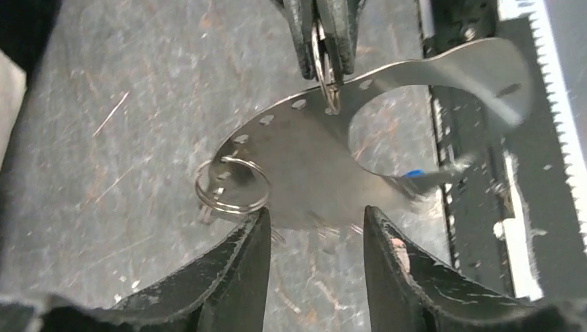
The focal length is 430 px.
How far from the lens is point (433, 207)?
0.415m

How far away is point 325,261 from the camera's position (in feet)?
1.408

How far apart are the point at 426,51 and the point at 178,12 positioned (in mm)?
331

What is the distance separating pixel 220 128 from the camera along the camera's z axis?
51.0cm

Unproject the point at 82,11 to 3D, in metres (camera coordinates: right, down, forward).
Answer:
(-0.302, -0.222, 0.635)

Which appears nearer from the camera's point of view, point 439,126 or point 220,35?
point 439,126

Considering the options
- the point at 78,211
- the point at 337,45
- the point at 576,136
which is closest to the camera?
the point at 337,45

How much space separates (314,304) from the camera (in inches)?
16.51

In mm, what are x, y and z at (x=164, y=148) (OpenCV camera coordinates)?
(-152, -21, 523)

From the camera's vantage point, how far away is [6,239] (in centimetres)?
54.4

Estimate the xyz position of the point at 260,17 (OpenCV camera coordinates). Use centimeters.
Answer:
(-4.1, -18.7, 54.5)

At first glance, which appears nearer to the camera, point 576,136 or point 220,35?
point 576,136

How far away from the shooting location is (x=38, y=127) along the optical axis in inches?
23.09

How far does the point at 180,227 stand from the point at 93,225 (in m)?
0.113

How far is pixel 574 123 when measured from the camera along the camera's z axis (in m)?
0.400

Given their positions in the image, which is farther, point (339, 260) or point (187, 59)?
point (187, 59)

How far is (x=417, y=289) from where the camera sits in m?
0.079

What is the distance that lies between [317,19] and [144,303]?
0.222 ft

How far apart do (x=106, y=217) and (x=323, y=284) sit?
0.881ft

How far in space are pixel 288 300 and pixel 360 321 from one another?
0.240 feet

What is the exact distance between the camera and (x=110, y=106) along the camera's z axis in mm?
565

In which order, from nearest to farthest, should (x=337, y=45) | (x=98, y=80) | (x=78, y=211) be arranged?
(x=337, y=45) < (x=78, y=211) < (x=98, y=80)

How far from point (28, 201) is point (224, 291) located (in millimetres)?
566
